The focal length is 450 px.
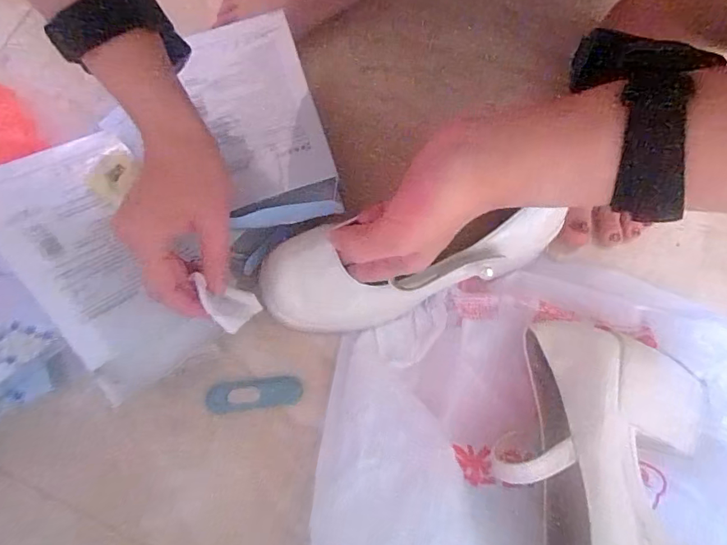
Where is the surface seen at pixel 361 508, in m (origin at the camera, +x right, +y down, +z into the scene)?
(-0.001, 0.154, 0.289)

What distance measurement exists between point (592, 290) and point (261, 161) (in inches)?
11.52

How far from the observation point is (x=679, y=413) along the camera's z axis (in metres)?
0.304

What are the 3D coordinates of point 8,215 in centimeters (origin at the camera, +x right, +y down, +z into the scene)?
(-27.0, -4.3, 33.9)

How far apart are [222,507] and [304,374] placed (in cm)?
12.5

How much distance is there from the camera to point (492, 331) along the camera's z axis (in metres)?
0.359

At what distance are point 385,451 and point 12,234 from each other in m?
0.321

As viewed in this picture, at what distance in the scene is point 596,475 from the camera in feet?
0.916

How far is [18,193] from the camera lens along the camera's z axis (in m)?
0.347

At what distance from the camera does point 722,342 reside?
308 mm

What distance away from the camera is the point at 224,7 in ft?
1.525

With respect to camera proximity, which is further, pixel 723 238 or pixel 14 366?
pixel 723 238

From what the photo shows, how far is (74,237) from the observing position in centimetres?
35.2

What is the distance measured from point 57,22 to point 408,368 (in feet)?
1.062

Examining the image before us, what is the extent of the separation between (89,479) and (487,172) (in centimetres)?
38.8

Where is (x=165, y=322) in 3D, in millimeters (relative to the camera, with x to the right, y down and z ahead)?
(-155, 39, 348)

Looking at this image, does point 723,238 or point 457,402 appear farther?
point 723,238

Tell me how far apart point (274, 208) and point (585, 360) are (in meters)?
0.257

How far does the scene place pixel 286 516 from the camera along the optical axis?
36.4 centimetres

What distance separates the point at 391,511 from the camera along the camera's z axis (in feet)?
0.941

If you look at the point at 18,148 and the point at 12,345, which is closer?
the point at 12,345
